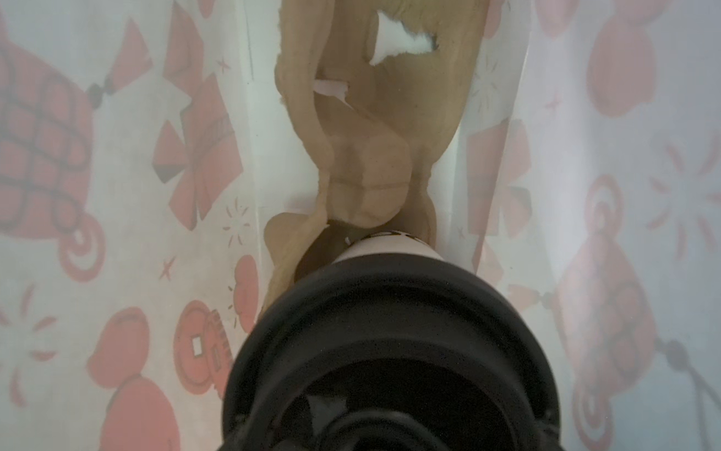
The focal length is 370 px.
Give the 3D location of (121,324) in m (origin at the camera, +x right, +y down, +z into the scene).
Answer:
(-0.067, 0.026, 0.108)

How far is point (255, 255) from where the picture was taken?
0.213 m

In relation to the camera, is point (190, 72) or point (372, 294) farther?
point (190, 72)

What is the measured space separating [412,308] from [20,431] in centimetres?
8.3

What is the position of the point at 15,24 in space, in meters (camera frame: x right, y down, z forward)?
(-0.067, -0.037, 0.077)

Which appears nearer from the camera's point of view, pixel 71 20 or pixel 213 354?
pixel 71 20

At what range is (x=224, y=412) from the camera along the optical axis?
0.095 m

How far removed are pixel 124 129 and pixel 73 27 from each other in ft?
0.085

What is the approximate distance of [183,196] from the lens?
0.471 feet

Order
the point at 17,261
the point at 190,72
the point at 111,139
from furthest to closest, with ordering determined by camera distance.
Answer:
1. the point at 190,72
2. the point at 111,139
3. the point at 17,261

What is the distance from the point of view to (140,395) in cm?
11.5

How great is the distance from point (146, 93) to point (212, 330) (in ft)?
0.306

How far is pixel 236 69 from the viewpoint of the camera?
7.47 inches

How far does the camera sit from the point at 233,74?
0.620 ft

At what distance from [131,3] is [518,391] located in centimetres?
14.2

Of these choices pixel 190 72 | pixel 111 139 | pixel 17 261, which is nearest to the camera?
pixel 17 261

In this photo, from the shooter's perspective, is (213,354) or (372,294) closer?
(372,294)

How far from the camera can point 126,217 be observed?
0.111 m

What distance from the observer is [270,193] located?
212mm

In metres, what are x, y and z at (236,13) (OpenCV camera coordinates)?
(-0.059, -0.096, 0.183)

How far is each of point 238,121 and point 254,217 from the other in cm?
4.9

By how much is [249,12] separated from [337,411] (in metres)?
0.176

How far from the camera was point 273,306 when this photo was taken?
9.1 centimetres
